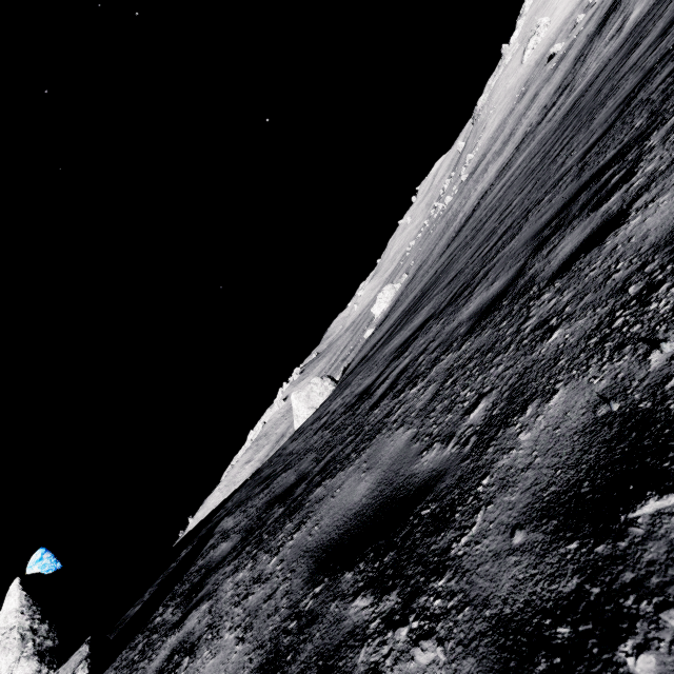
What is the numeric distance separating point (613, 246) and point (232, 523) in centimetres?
797

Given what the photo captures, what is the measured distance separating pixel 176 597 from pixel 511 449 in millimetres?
6832

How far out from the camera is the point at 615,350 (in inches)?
51.2

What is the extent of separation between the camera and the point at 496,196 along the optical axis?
19.7m

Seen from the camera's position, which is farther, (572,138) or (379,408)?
(572,138)

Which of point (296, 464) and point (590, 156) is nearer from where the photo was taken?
point (590, 156)

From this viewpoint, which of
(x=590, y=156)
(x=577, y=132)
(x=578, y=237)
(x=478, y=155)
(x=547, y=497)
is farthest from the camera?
(x=478, y=155)

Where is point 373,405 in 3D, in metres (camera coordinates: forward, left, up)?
(5.06, -0.55, -1.04)

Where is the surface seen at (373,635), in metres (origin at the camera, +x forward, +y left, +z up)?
(1.26, -0.14, -1.11)

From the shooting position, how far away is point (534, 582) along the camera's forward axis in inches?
34.5

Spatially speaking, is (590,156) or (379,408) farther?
(590,156)

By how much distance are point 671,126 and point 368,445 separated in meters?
3.73

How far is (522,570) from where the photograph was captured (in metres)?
0.93

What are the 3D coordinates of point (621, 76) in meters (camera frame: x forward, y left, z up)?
(8.27, -6.99, 6.40)

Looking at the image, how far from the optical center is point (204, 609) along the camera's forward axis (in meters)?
3.69

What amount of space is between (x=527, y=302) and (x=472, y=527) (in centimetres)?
190

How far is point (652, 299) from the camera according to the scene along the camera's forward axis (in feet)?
4.37

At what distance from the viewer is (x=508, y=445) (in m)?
1.43

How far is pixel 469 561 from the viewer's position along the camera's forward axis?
1126 mm

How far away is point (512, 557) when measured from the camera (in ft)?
3.26

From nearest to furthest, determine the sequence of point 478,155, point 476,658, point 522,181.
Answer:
point 476,658 < point 522,181 < point 478,155

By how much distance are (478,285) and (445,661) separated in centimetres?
461

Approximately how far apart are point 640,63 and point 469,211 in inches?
1133
